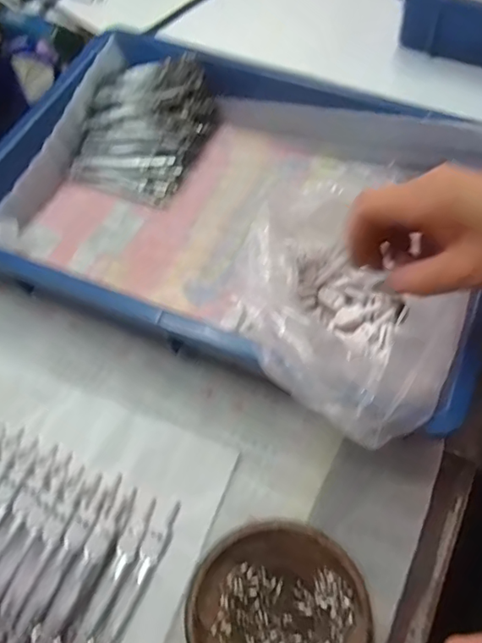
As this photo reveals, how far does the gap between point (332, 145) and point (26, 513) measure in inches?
16.60

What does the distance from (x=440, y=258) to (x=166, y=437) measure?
242 mm

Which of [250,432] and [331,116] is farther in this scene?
[331,116]

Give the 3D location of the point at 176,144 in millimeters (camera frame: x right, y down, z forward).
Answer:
(-63, -174, 522)

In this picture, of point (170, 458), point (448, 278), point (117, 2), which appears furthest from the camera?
point (117, 2)

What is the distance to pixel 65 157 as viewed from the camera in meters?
0.522

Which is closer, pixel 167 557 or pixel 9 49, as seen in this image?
pixel 167 557

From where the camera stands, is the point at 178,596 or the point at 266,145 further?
the point at 266,145

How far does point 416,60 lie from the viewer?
635mm

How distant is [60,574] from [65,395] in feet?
0.433

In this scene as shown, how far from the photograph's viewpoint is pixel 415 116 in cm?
47.0

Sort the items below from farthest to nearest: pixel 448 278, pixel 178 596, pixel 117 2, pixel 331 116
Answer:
1. pixel 117 2
2. pixel 331 116
3. pixel 178 596
4. pixel 448 278

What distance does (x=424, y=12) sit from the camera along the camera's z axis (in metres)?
0.581

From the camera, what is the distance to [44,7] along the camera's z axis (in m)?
0.670

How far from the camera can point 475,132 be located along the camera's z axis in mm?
452

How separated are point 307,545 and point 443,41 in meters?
0.567

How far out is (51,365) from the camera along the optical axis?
1.466 ft

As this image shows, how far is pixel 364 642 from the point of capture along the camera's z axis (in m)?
0.329

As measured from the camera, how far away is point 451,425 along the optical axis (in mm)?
333

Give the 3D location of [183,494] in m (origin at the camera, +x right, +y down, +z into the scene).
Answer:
(-0.041, 0.126, 0.389)

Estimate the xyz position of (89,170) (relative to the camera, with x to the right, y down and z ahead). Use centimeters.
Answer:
(-15.1, -15.1, 53.5)

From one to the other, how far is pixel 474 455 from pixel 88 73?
1.033m

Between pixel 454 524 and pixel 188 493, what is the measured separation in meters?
0.193
